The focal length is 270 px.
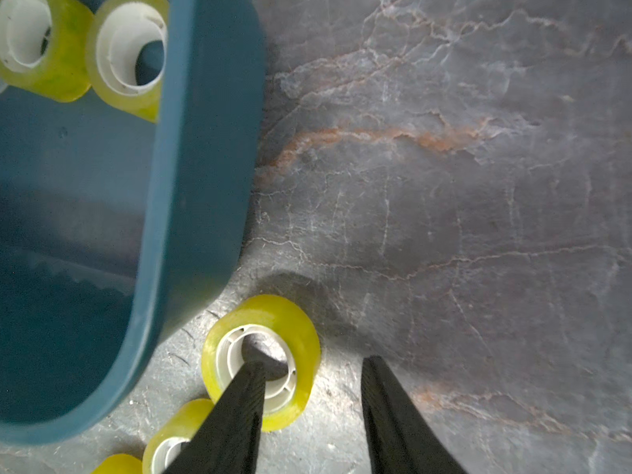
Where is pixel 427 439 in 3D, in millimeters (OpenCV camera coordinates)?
(25, 43, 61)

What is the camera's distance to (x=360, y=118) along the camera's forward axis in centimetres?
11.0

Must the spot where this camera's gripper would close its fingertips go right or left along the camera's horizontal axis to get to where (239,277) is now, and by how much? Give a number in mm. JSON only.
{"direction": "left", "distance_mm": 36}

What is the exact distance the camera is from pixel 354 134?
11.1cm

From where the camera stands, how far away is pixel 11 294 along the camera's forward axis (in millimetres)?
124

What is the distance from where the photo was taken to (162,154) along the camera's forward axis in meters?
0.056

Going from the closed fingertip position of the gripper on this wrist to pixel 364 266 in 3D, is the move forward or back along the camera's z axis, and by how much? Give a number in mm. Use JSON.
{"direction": "forward", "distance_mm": 18}

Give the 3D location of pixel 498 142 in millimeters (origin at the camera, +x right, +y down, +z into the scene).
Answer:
(69, -34, 101)

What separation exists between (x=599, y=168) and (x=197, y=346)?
0.181 m

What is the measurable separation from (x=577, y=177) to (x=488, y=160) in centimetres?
3.0

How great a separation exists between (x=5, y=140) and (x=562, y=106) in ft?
0.885

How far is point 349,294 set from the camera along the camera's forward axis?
0.117 metres

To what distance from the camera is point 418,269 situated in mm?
110

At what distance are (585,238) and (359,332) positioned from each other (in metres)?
0.090

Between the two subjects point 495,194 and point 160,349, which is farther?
point 160,349

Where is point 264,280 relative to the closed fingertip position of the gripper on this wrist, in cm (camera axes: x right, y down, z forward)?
(-2.3, -3.0, 2.8)

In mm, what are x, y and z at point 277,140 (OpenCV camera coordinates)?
(-17, -41, 118)

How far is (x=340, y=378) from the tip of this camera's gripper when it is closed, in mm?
29

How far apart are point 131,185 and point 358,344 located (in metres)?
0.131

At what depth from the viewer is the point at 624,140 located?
9.3cm

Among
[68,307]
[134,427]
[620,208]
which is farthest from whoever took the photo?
[134,427]

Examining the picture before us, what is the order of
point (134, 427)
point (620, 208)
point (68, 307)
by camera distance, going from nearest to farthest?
point (620, 208)
point (68, 307)
point (134, 427)

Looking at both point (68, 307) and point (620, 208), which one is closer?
point (620, 208)

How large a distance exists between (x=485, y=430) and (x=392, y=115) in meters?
0.125

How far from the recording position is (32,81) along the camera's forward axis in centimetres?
12.1

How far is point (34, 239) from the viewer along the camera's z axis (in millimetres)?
147

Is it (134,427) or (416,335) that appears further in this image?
(134,427)
